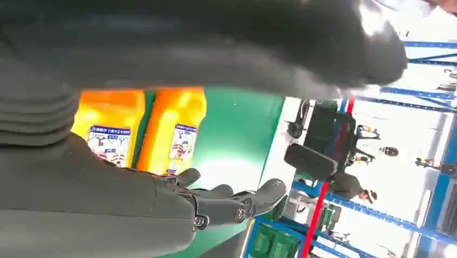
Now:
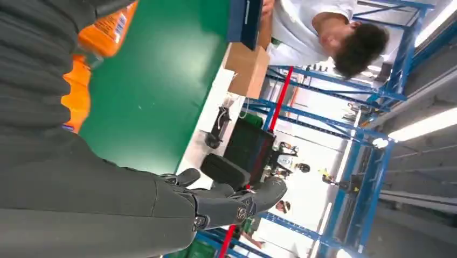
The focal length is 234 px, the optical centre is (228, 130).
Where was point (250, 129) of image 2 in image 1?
[326, 115]
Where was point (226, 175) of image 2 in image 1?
[311, 164]
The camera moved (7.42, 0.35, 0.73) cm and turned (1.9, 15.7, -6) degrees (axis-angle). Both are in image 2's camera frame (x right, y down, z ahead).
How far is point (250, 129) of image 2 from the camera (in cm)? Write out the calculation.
Match in image 1: (326, 115)
Lens distortion: small
With the camera's turn undone = (326, 115) rotated by (-1.9, -15.7, 6) degrees = (257, 130)
Parallax in x = 257 - 250 = 7 px, too small to triangulate
Depth by eye ~ 184.7 cm
